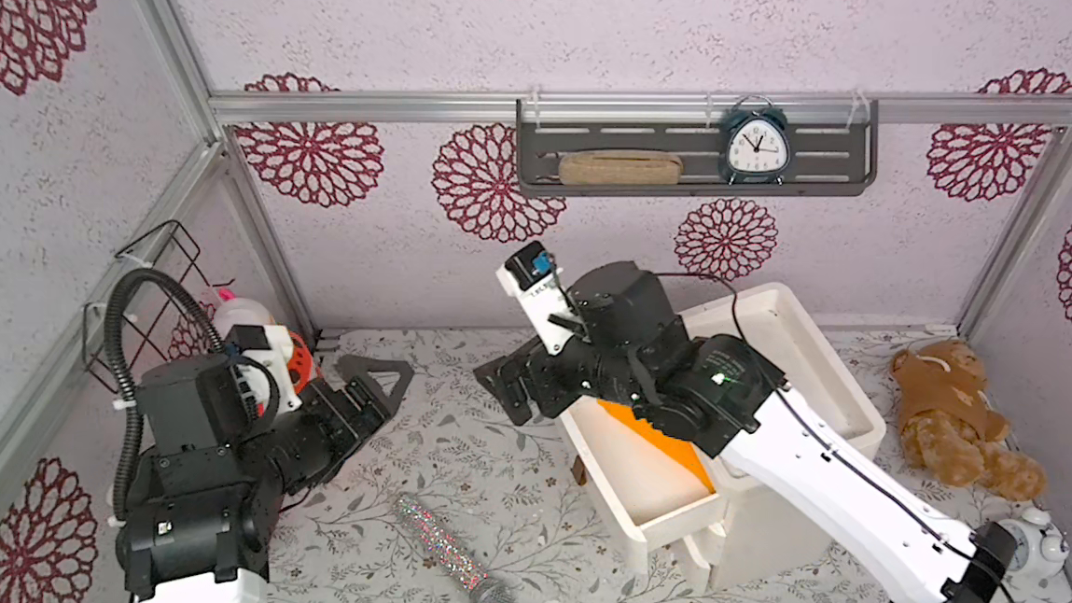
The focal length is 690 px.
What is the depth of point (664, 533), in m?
0.746
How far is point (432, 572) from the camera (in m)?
0.947
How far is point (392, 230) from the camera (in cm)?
111.9
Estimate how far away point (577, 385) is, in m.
0.606
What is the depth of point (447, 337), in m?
1.242
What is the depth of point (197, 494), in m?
0.492
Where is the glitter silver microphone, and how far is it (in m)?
(494, 599), 0.875 m
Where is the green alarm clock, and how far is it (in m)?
(757, 138), 0.916 m
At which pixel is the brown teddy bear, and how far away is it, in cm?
(950, 431), 97.6 cm
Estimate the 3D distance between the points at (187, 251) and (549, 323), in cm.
55.3
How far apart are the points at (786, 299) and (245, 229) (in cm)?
81.6
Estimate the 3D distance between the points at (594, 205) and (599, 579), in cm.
56.9
